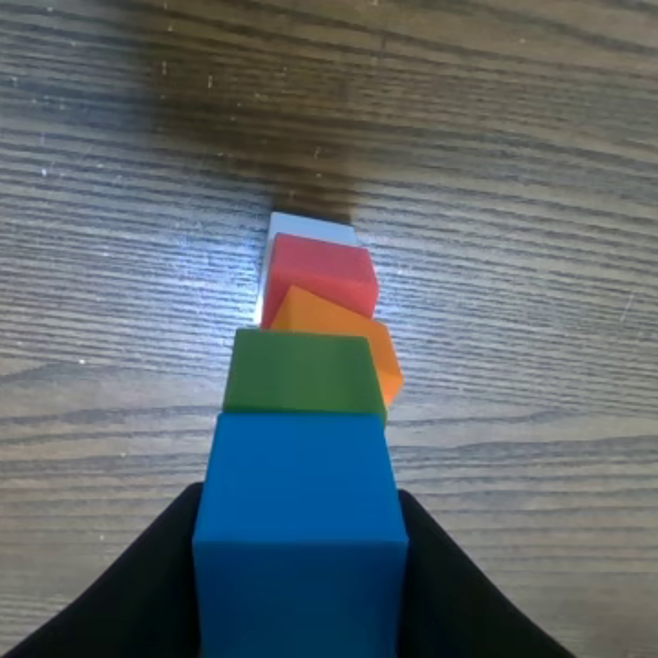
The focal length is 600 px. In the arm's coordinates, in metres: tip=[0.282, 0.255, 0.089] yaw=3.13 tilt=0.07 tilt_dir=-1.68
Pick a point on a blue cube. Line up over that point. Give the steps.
Blue cube: at (297, 483)
Going straight down, the gripper lands at: (294, 519)
Error right in the image ≈ 0.001 m
Error up in the image ≈ 0.018 m
Image right, in the arm's axes = (cos(yaw), sin(yaw)) = (cos(3.13), sin(3.13)) = (-1.000, 0.012)
Image up, in the arm's axes = (-sin(yaw), cos(yaw)) = (-0.012, -1.000)
Move = error right * image right + error up * image up = 0.001 * (-1.000, 0.012) + 0.018 * (-0.012, -1.000) = (-0.001, -0.018) m
New position = tip + move = (0.282, 0.255) + (-0.001, -0.018) = (0.281, 0.237) m
Length of the move = sqrt((-0.001)^2 + (-0.018)^2) = 0.018 m
Lined up before moving (within 0.02 m)? 0.018 < 0.02, so yes
